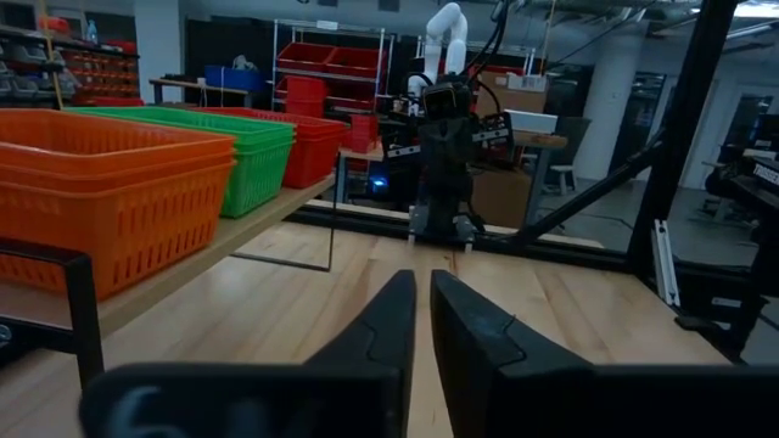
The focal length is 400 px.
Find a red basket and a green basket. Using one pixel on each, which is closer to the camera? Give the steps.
Red basket: pixel (301, 56), depth: about 466.5 cm
Green basket: pixel (263, 138), depth: about 31.7 cm
Compare the depths: 31.7 < 466.5
Answer: green basket
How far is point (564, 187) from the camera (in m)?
4.196
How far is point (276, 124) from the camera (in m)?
0.370
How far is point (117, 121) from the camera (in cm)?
25.8
